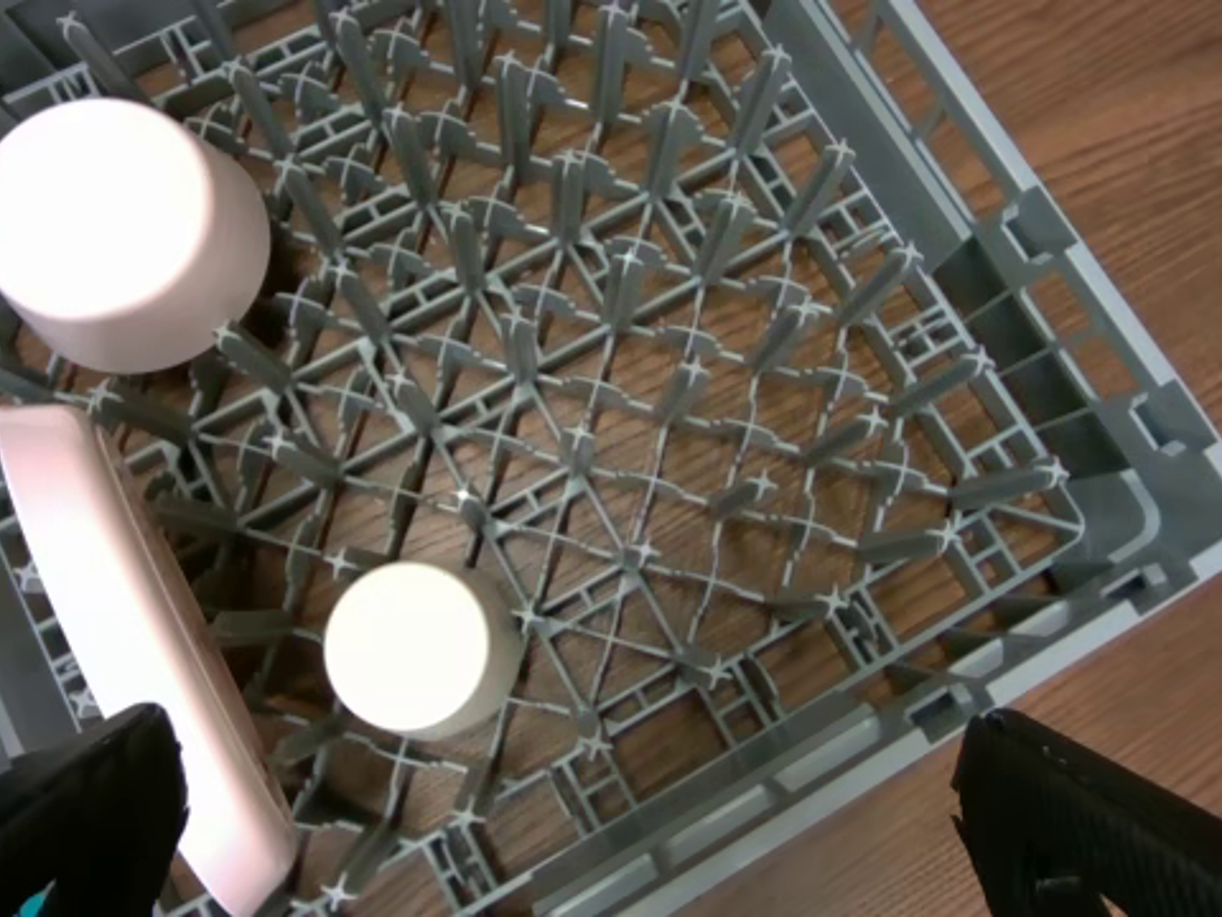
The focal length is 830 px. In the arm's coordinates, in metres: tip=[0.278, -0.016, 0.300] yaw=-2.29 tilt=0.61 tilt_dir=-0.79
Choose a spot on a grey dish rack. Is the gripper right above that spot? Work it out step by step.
Grey dish rack: pixel (777, 548)
Where the gripper would land: (543, 642)
Gap right in the picture ~ 0.112 m
Gap up in the picture ~ 0.045 m
Picture right, in the arm's axes = (cos(yaw), sin(yaw)) = (cos(-2.29), sin(-2.29)) = (-0.659, -0.752)
Picture up, in the arm's axes = (-sin(yaw), cos(yaw)) = (0.752, -0.659)
Move = gap right * picture right + gap up * picture up = 0.112 * (-0.659, -0.752) + 0.045 * (0.752, -0.659) = (-0.040, -0.114) m
New position = tip + move = (0.278, -0.016) + (-0.040, -0.114) = (0.238, -0.130) m
Distance to move = sqrt((-0.040)**2 + (-0.114)**2) = 0.121 m
Lined up (within 0.02 m)? 0.121 >= 0.02, so no
